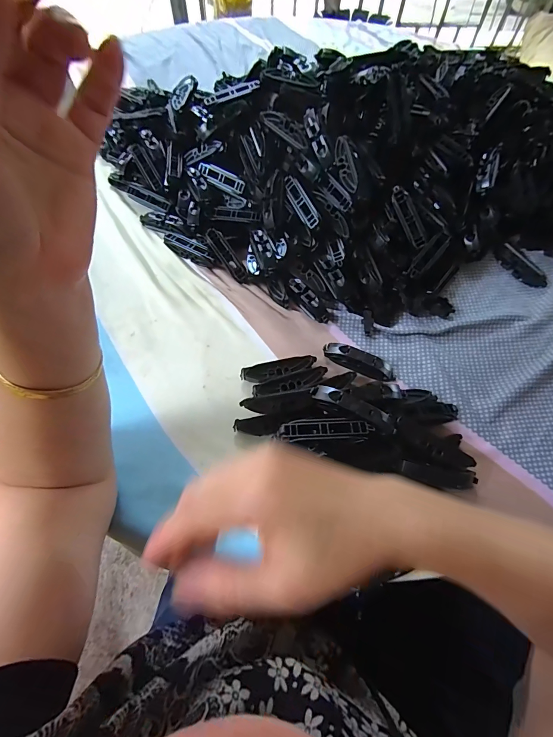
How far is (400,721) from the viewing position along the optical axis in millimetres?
358

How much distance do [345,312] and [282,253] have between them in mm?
103

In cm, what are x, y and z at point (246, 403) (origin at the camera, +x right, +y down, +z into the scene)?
(-2.9, 3.4, 34.7)

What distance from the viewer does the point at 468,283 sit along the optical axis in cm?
45.9

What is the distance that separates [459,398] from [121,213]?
497 millimetres

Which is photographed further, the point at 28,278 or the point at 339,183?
the point at 339,183

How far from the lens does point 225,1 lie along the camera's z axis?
1.890 meters

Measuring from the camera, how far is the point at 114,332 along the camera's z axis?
409 millimetres

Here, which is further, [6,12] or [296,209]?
[296,209]

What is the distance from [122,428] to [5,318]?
0.668ft

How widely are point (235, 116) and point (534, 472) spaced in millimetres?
533

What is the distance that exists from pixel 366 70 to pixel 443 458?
49.7cm

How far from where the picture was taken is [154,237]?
0.480 metres

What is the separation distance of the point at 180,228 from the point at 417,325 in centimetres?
33.0

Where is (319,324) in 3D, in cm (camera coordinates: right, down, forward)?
(5.1, -5.2, 41.9)

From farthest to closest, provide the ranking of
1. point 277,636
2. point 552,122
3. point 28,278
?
point 552,122
point 277,636
point 28,278

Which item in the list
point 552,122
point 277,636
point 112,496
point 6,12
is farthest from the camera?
point 552,122

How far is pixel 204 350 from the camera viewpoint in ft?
1.301

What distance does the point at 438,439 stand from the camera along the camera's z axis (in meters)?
0.332

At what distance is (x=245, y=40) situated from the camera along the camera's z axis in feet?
2.550

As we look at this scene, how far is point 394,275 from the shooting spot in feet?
1.416

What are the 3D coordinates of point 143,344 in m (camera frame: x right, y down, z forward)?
(-0.151, -0.027, 0.403)

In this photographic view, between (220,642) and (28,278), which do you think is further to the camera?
(220,642)
